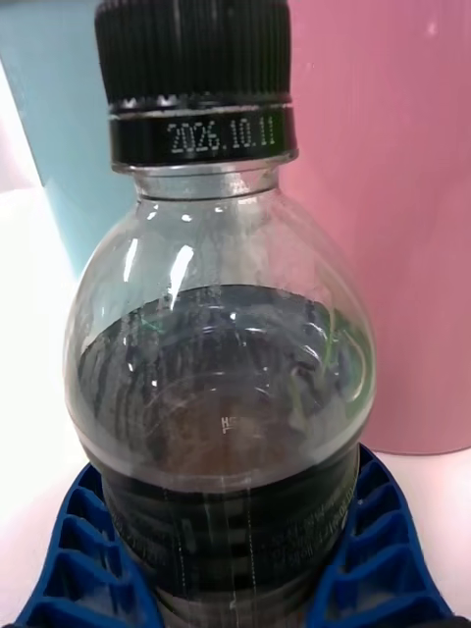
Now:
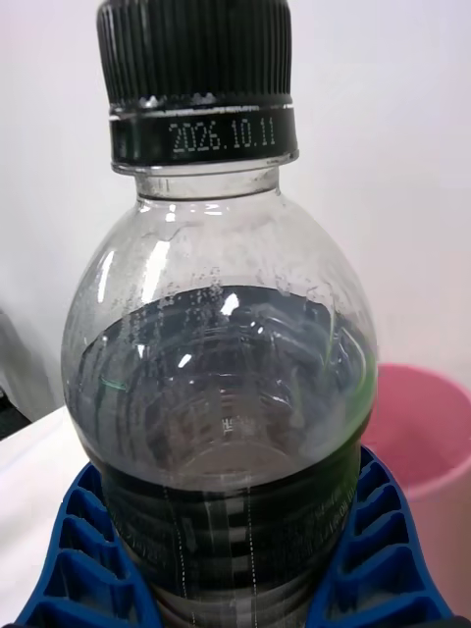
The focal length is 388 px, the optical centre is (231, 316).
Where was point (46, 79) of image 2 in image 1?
out of view
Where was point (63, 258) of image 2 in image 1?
out of view
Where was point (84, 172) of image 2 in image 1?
out of view
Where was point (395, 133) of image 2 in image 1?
out of view
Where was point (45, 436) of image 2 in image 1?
out of view
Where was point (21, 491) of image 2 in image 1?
out of view
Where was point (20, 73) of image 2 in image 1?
out of view
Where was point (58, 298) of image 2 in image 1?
out of view
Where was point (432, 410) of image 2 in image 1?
out of view
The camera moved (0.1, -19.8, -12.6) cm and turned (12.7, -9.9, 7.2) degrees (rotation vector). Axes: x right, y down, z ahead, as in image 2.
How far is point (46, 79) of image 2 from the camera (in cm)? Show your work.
Match in image 1: out of view, so can't triangulate
Depth ~ 71.6 cm
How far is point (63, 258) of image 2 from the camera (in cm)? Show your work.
Match in image 1: out of view, so can't triangulate
Depth ~ 98.4 cm
